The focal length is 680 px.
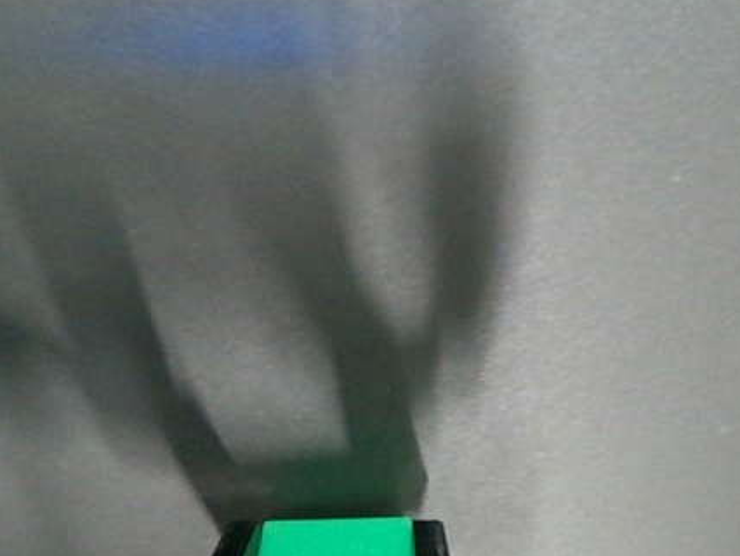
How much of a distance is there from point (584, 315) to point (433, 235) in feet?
0.119

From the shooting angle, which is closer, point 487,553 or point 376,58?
point 376,58

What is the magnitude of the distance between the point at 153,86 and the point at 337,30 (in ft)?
0.103

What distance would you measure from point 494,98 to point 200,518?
11.3 cm

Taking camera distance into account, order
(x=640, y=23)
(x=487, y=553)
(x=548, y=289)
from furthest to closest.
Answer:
(x=487, y=553) > (x=548, y=289) > (x=640, y=23)

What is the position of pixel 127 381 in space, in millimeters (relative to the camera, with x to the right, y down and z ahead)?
(-50, 21, 138)

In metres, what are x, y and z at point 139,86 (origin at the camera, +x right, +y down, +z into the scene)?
(-0.038, -0.031, 0.113)

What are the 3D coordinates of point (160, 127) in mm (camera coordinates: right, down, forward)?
(-35, -25, 116)

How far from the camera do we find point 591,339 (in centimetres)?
13.8

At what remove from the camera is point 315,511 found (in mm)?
155

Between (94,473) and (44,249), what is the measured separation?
0.054 meters

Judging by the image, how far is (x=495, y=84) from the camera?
0.378ft

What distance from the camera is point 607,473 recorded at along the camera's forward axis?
155mm

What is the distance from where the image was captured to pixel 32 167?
0.118 m

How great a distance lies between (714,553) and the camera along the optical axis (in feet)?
0.553

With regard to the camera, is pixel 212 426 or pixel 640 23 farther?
pixel 212 426

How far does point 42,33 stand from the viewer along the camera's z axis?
0.109 metres

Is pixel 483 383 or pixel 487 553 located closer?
pixel 483 383

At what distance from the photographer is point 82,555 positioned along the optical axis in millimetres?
158

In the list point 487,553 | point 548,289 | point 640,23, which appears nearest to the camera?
point 640,23

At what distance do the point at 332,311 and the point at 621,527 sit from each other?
94 millimetres

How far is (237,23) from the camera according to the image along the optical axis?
0.110 metres
